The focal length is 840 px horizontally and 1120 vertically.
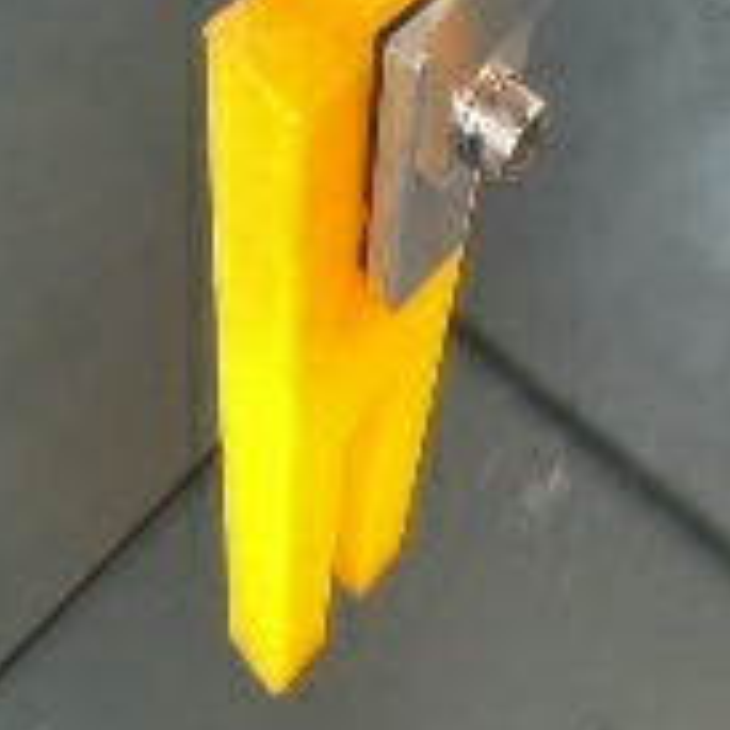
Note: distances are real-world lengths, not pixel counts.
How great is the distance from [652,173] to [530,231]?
6.6cm

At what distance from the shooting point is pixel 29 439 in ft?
1.211

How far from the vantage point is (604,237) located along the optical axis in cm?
44.6

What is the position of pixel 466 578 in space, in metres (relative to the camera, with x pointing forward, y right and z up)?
(0.408, 0.048, -0.077)

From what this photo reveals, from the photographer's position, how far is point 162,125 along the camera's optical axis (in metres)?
0.410

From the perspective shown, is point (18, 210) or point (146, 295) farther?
point (146, 295)

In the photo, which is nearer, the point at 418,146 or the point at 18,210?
the point at 418,146

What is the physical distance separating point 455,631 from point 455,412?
97 mm

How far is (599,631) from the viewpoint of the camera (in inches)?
15.70

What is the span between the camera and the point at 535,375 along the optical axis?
0.463 m

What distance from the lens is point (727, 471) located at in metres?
0.417

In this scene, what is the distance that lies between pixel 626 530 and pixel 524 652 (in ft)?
0.254

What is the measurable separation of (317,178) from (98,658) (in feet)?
0.992

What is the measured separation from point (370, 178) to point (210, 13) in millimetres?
326

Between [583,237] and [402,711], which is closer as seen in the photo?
[402,711]

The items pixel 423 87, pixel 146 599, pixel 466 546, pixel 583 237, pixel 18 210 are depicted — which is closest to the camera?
pixel 423 87

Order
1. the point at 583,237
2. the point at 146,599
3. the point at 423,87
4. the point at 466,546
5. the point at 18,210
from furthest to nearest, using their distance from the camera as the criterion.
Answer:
1. the point at 583,237
2. the point at 466,546
3. the point at 146,599
4. the point at 18,210
5. the point at 423,87

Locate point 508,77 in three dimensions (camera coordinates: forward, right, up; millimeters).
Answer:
(115, 19, 29)

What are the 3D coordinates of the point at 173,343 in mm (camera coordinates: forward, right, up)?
(414, -97, 8)

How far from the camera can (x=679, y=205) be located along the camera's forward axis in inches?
16.90

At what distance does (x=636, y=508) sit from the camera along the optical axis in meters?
0.434

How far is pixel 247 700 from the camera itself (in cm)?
37.0

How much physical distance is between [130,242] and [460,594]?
20.4 centimetres
